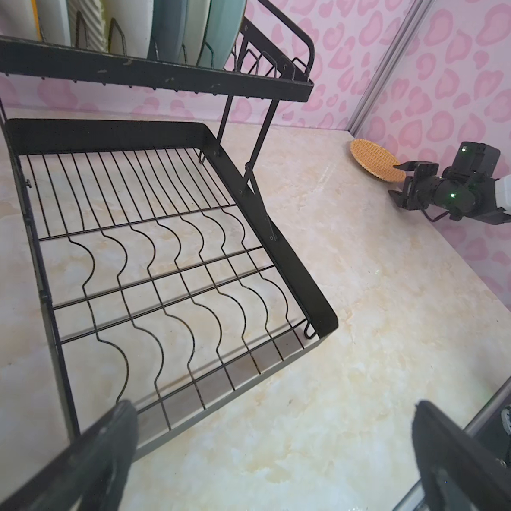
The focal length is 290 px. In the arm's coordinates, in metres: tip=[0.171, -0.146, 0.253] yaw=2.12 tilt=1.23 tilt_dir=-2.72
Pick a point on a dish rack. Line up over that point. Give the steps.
Dish rack: pixel (310, 287)
Where the gripper would land: (174, 495)
Error right in the image ≈ 0.127 m
Error up in the image ≈ 0.205 m
Image right, in the arm's axes = (cos(yaw), sin(yaw)) = (cos(2.12), sin(2.12)) = (-0.522, 0.853)
Image up, in the arm's axes = (-sin(yaw), cos(yaw)) = (-0.853, -0.522)
Move = error right × image right + error up × image up = 0.127 × (-0.522, 0.853) + 0.205 × (-0.853, -0.522) = (-0.241, 0.001) m
Target = tip + move = (0.171, -0.146) + (-0.241, 0.001) = (-0.070, -0.145) m
Distance to move = √((-0.241)² + 0.001²) = 0.241 m
Lined up to begin with (within 0.02 m)? 0.241 ≥ 0.02, so no
